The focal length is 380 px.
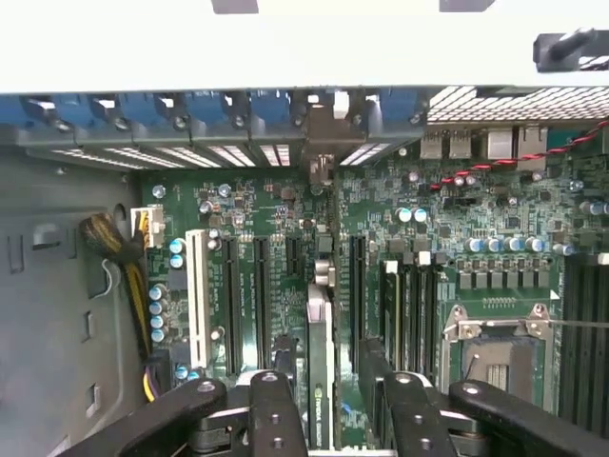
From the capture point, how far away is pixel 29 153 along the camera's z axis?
0.453ft

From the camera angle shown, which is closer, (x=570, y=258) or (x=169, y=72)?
(x=169, y=72)

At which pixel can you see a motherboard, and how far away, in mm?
[476, 219], 243 mm

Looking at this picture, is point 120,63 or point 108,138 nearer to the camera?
point 120,63

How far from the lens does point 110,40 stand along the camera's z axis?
8.6 cm

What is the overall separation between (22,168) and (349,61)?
13.1 centimetres

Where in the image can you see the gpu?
[322,353]

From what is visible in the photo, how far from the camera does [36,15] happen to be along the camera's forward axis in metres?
0.084

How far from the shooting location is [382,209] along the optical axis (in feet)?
0.793

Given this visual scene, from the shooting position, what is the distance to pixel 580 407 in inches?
10.01

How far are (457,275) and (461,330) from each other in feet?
0.119

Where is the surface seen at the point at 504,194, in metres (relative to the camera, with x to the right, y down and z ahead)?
(0.131, -0.025, 0.242)

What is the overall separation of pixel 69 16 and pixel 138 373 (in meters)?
0.218

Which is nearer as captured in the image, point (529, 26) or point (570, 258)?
point (529, 26)

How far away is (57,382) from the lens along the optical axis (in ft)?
0.531

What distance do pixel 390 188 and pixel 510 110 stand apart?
81 mm

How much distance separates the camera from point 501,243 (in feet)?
0.801

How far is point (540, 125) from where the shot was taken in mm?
207

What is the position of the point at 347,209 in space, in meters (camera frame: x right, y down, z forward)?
(0.028, -0.015, 0.241)
